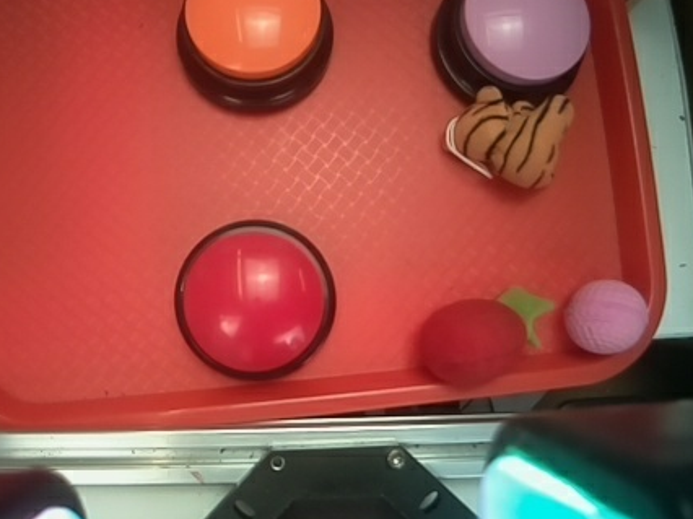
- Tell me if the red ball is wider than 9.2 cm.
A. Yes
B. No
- B
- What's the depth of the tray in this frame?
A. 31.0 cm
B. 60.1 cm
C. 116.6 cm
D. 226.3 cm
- A
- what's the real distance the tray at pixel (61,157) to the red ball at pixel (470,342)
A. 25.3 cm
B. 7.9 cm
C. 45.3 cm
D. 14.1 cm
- A
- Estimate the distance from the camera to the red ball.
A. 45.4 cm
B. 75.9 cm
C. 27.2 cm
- C
